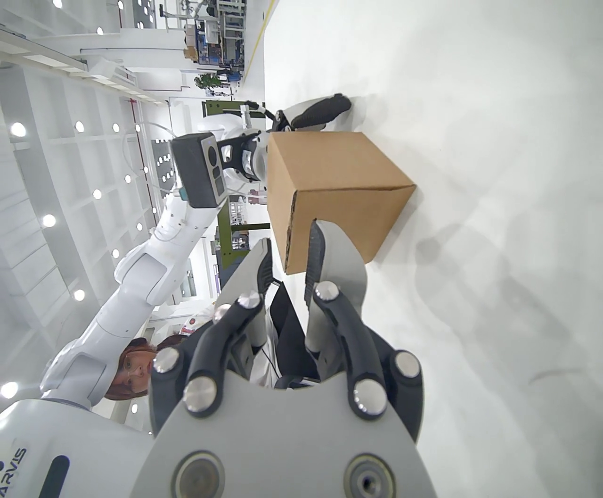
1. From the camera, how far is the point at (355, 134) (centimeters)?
18.9 cm
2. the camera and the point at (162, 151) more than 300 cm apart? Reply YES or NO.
YES
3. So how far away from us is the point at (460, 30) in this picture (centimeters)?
9.8 cm
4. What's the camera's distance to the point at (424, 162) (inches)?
5.2 in
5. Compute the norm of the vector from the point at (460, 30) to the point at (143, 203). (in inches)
326.1 in
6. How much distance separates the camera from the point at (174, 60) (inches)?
192.3 in
